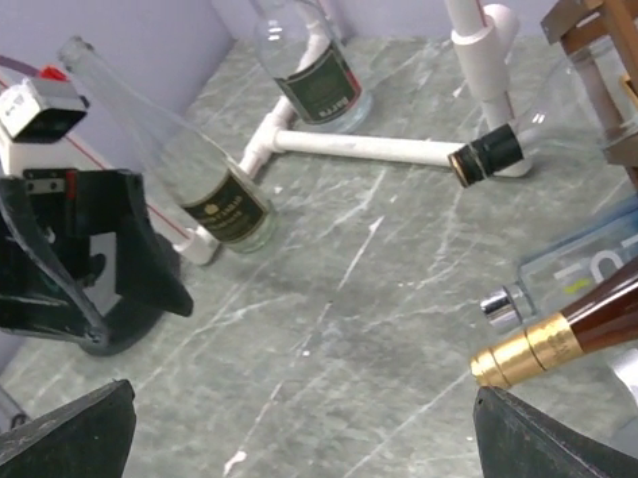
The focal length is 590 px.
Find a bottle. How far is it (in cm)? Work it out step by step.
Location: (212, 189)
Edge pixels: (66, 42), (265, 242)
Span in the image = sqrt((265 - 66)**2 + (242 - 42)**2) = 282 px
Physical span ~ 29.6 cm
Distance from the camera = focal length * physical span / span in the image = 590 * 29.6 / 282 = 61.9 cm
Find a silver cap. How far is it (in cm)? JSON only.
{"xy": [634, 370], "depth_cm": 22.3}
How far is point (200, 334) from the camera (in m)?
0.719
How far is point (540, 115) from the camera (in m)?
0.411
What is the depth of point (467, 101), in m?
0.675
